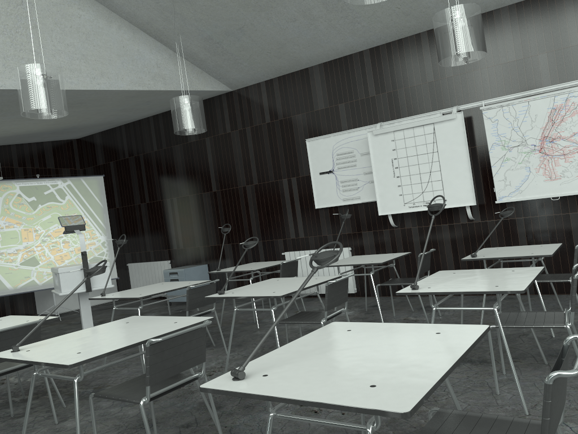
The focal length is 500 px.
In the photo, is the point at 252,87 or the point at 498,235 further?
the point at 252,87

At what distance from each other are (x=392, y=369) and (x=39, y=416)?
9.75ft

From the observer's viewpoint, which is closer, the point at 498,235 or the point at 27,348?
the point at 27,348

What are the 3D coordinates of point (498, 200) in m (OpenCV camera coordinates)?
(2.39, -0.18, 5.70)

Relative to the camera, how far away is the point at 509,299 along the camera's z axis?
18.3ft

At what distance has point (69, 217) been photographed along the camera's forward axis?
5.64 meters

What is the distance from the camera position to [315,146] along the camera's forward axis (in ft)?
23.0

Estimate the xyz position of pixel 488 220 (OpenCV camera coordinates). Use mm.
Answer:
(2327, 43, 5838)

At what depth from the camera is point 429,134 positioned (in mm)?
5938

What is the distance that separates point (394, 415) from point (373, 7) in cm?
547

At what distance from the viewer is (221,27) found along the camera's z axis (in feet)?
20.6

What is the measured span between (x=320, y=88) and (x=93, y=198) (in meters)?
4.31

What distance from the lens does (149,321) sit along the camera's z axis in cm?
291

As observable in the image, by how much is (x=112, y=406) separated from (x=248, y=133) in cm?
495

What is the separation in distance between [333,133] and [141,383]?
4.96 metres

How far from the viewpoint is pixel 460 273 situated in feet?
11.2

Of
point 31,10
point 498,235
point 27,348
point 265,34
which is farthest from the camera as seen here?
point 265,34

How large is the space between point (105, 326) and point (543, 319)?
8.37ft

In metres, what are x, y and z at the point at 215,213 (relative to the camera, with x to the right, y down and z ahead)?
(-1.19, -0.05, 8.13)

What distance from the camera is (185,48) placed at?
22.2 feet

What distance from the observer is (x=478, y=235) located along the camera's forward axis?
5.91 m

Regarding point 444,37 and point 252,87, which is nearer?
point 444,37

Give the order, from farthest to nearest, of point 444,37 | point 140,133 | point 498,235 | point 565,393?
point 140,133
point 498,235
point 444,37
point 565,393
